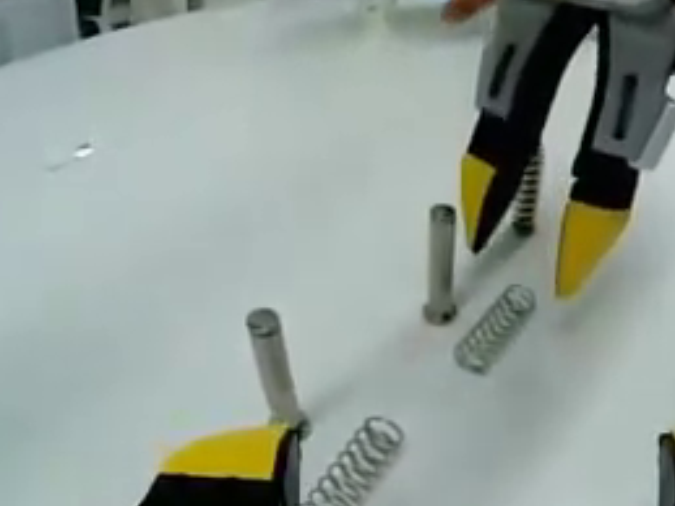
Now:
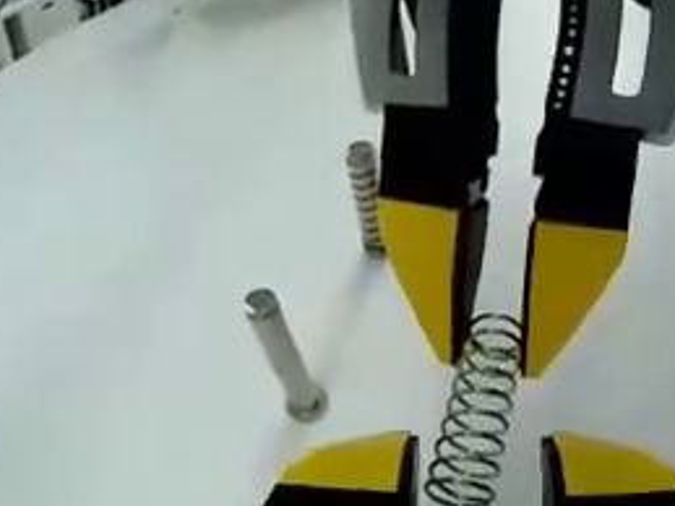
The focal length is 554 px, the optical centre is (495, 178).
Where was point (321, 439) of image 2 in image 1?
[447, 341]
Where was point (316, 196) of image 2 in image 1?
hidden
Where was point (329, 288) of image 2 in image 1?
hidden
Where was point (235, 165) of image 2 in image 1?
[413, 142]
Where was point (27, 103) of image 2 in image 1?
[214, 45]
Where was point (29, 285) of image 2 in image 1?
[206, 179]
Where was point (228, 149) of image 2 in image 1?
[408, 129]
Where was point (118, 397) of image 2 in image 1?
[277, 274]
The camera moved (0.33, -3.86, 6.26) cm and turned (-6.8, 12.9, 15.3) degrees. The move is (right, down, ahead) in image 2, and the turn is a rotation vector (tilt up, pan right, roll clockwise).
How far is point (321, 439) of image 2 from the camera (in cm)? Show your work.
In image 1: (447, 341)
Lens distortion: too large to triangulate
Depth by eye: about 17.7 cm
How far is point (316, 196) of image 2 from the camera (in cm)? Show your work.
In image 1: hidden, so can't triangulate
Depth by eye: about 30.9 cm
